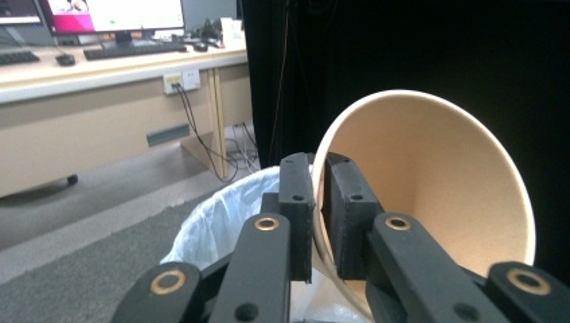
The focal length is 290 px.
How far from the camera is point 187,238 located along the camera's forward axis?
235 millimetres

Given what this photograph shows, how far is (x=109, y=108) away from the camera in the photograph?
48.13 inches

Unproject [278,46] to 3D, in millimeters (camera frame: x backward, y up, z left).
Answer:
(-1260, 498, 28)

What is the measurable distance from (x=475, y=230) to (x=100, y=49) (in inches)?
63.49

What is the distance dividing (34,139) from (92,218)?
522 mm

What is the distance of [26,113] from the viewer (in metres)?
1.050

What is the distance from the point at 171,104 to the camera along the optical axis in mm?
1391

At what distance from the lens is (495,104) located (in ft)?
2.939

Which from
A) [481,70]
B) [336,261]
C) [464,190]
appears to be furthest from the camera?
[481,70]

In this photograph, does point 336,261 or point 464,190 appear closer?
point 336,261

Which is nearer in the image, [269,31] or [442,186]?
[442,186]

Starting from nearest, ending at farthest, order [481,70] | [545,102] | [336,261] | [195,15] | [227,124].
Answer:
[336,261] < [545,102] < [481,70] < [227,124] < [195,15]

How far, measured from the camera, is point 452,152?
0.157 meters

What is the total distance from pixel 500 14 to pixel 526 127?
0.334 m

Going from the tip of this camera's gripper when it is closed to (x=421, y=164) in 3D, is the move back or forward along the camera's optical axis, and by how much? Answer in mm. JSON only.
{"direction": "forward", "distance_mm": 57}

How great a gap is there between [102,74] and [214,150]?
0.681 meters

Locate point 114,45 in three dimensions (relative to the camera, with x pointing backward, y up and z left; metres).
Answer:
(-1.421, 0.572, 0.837)

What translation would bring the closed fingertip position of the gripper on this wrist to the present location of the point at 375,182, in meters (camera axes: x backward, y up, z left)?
(-0.069, -0.005, -0.047)

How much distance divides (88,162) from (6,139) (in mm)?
275

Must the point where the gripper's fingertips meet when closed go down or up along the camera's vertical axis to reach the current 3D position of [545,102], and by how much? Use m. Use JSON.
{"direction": "up", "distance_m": 0.171}

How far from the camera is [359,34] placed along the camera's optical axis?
115.2 cm

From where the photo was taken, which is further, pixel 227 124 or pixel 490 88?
pixel 227 124

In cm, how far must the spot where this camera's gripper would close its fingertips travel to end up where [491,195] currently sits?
9.2

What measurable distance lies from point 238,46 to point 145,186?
37.94 inches

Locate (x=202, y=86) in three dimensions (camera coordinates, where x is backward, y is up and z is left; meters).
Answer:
(-1.454, 0.373, 0.414)

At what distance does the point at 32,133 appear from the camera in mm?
1089

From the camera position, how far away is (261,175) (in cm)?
31.0
